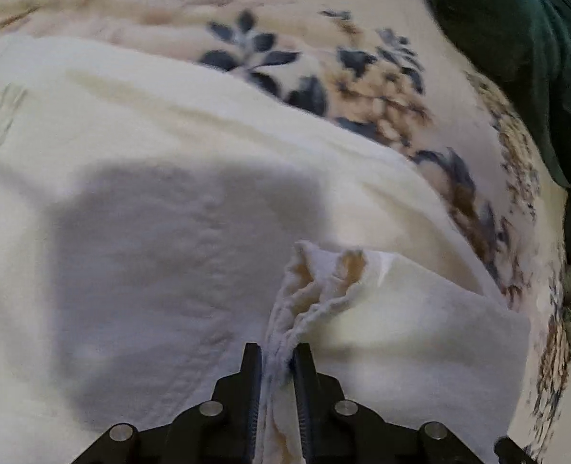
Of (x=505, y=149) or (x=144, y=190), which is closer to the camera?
(x=144, y=190)

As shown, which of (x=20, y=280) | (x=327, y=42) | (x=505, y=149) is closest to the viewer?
(x=20, y=280)

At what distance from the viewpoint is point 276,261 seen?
13.8 cm

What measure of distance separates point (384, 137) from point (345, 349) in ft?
0.497

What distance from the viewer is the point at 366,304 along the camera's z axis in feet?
0.422

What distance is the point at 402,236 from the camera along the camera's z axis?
0.161 m

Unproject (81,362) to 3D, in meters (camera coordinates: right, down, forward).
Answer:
(-0.089, 0.054, 0.095)

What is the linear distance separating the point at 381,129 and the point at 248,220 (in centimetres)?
13.0

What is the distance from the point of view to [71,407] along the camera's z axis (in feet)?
0.282

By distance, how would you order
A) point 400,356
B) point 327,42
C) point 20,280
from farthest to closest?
1. point 327,42
2. point 400,356
3. point 20,280

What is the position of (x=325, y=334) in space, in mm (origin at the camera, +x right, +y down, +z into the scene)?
(18, 45, 124)

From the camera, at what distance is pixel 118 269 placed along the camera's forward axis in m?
0.110

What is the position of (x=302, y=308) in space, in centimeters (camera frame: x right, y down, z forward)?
(0.8, 3.5, 13.0)

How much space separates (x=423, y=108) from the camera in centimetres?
23.2

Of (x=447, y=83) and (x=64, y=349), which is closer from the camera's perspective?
(x=64, y=349)

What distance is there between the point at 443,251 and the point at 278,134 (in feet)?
0.399

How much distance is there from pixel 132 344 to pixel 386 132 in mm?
209

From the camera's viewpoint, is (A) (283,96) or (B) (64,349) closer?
(B) (64,349)

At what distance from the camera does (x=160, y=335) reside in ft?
0.365

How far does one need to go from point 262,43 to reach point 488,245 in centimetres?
26.1

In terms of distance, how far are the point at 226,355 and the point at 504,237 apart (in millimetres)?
308

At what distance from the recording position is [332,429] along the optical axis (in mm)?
66

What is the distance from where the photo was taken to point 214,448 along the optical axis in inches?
2.25
